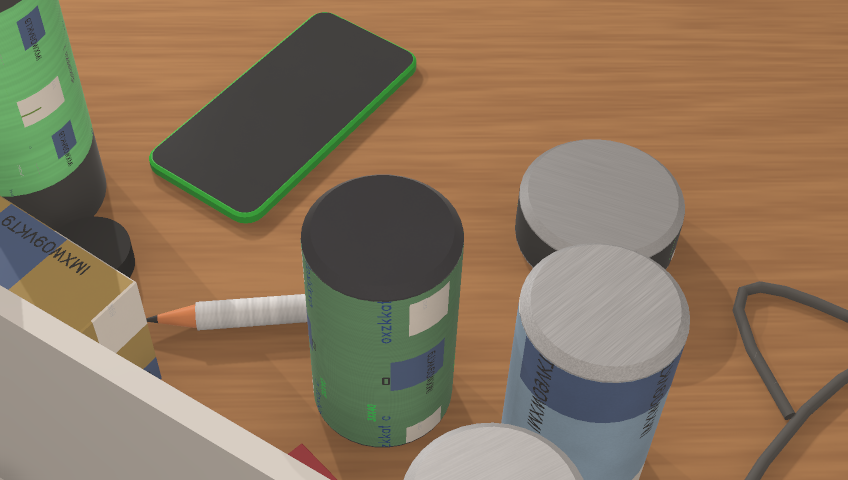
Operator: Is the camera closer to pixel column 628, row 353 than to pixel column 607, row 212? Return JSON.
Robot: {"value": true}
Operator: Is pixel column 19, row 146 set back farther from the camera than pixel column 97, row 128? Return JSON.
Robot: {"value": false}
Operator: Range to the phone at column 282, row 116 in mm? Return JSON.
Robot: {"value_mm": 681}
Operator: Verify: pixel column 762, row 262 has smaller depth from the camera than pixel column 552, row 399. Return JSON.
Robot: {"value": false}
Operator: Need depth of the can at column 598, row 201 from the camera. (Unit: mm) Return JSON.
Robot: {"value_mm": 610}
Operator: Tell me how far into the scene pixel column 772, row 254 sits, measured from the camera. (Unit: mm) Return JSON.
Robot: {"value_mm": 637}
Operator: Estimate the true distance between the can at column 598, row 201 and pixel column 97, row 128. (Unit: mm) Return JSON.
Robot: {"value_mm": 287}
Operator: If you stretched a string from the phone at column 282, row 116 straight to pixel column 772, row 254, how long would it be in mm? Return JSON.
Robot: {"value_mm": 280}
